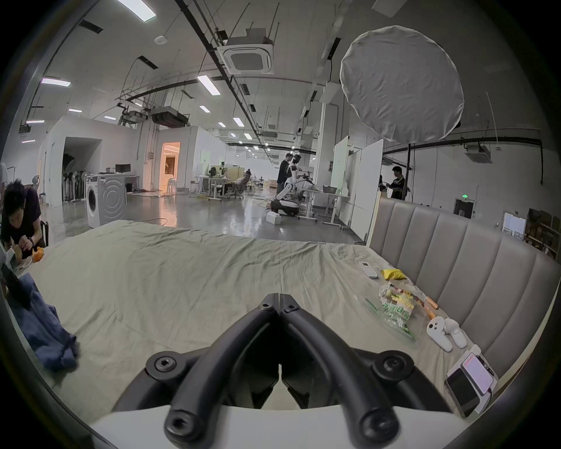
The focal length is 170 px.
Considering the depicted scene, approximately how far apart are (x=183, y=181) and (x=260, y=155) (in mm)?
3573

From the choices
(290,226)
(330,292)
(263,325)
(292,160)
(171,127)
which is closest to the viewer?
(263,325)

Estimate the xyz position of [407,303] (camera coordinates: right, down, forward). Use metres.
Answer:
(0.396, 0.247, 0.380)

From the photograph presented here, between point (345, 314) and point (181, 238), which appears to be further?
point (181, 238)

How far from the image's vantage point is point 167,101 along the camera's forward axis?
4638mm

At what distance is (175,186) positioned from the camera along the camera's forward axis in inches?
222.69

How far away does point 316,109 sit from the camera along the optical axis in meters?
5.787

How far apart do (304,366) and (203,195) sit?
6251 millimetres

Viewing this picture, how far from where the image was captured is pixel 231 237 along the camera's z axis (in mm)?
942

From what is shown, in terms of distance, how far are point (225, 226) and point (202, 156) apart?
5.404 m

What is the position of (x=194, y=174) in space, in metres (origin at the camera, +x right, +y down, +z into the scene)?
(-3.641, -2.131, 6.199)

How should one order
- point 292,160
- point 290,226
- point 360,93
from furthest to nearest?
point 292,160 > point 290,226 > point 360,93

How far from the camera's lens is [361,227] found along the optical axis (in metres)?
2.764

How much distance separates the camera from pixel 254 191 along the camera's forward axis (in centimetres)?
687.3

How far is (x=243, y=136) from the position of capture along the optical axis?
7.174 meters

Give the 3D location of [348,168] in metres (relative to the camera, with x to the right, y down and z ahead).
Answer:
(1.699, -1.407, 3.775)

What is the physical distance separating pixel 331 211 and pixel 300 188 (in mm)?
1816

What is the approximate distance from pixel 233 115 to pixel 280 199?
5.147 metres

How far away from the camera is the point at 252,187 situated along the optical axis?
6916 mm

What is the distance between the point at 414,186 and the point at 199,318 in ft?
29.893

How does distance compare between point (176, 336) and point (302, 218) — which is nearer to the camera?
point (176, 336)

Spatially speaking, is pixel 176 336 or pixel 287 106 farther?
pixel 287 106

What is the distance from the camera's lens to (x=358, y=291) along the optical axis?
544 millimetres
